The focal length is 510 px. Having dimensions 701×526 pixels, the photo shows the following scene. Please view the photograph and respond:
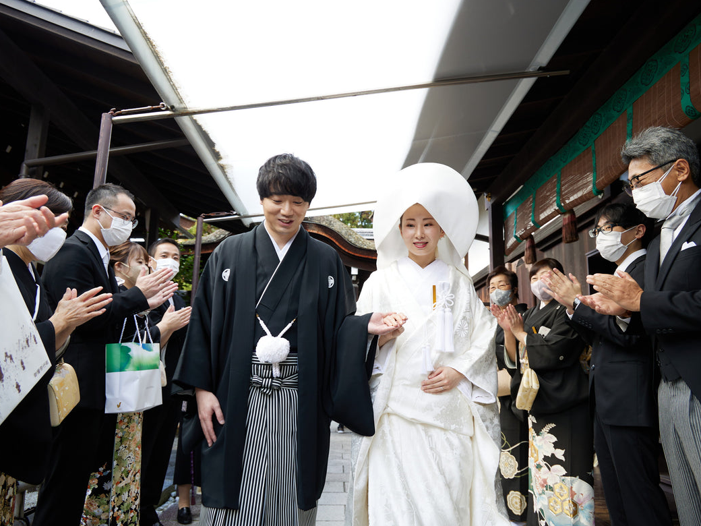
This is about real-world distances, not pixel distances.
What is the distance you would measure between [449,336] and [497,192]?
5456mm

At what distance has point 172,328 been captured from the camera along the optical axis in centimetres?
420

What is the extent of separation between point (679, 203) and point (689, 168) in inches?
8.0

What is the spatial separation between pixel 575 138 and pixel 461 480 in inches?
155

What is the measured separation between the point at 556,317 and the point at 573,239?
212 centimetres

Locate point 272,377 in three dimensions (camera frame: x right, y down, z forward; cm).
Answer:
(-39, 57, 255)

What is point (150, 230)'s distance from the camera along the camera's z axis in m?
9.37

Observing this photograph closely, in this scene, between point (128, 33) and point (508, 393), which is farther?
point (508, 393)

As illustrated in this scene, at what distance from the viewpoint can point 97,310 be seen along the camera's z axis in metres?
2.74

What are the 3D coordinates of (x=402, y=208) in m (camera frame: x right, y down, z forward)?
(0.32, -0.33, 3.10)

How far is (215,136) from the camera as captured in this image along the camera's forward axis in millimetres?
4643

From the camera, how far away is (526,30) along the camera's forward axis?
3.43m

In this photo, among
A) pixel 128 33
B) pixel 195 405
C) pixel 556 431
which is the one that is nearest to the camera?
pixel 195 405

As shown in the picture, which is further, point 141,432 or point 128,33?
point 141,432

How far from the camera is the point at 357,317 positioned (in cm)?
277

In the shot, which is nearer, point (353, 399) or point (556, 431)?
point (353, 399)

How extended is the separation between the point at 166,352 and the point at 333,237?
7.02 meters

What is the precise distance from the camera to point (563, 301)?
11.4 ft

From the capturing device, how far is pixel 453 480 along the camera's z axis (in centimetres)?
268

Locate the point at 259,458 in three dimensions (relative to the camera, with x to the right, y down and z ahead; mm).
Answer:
(-440, 940, 2472)

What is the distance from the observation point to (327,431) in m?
2.65

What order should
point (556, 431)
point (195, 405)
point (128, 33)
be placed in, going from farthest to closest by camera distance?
point (556, 431) → point (128, 33) → point (195, 405)

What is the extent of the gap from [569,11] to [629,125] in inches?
55.0
